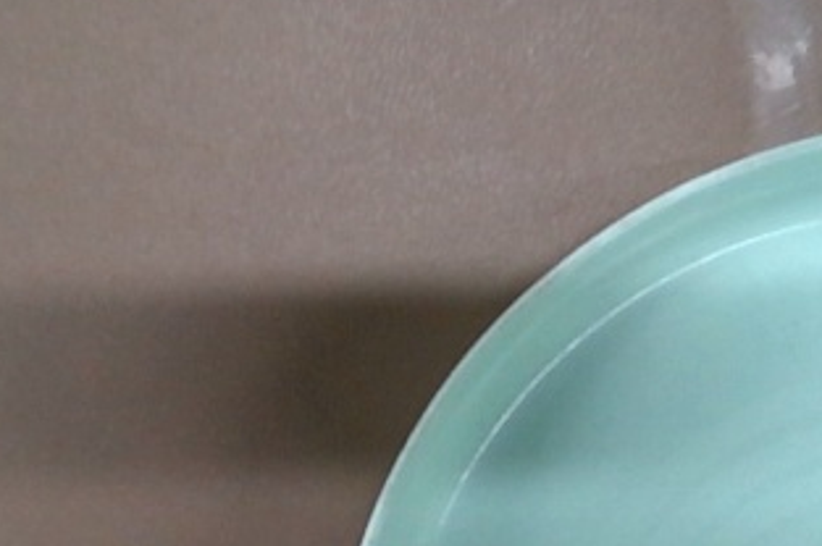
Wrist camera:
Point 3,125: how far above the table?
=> 0.000m
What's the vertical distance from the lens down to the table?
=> 0.156m
